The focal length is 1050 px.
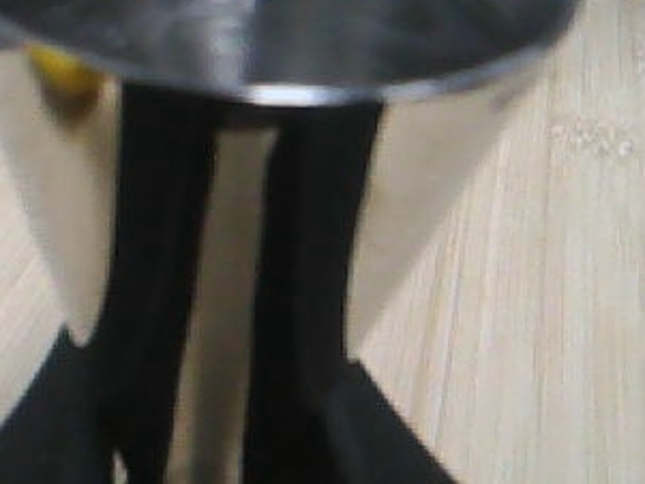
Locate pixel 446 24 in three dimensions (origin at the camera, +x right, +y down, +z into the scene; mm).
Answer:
(11, -19, 94)

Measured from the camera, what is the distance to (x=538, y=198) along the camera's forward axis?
0.25 m

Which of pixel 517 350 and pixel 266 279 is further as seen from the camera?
pixel 517 350

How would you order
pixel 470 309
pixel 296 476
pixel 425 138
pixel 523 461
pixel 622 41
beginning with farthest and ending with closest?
pixel 622 41
pixel 470 309
pixel 523 461
pixel 296 476
pixel 425 138

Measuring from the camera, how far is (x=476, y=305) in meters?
0.22

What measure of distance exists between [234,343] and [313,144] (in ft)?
0.07

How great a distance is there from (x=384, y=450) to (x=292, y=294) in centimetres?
2.0

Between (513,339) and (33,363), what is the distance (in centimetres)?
9.2

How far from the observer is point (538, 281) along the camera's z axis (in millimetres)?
230

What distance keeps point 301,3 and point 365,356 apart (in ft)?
0.38

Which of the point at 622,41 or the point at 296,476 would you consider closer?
the point at 296,476

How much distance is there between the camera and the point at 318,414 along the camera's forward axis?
93 mm

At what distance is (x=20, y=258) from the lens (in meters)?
0.21

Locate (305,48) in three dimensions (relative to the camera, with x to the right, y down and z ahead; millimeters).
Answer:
(-1, -18, 97)

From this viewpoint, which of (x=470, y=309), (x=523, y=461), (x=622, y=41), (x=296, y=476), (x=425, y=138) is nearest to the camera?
(x=425, y=138)

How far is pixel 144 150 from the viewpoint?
0.06 metres

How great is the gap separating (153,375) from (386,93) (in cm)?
3.2

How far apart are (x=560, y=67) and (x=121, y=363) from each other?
0.24m

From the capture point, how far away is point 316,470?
0.09m

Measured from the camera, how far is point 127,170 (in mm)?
64

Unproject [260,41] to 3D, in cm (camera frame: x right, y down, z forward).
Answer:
(-0.6, -1.9, 9.8)

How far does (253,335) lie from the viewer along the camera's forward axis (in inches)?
3.03

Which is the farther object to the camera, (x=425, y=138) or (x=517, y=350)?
(x=517, y=350)
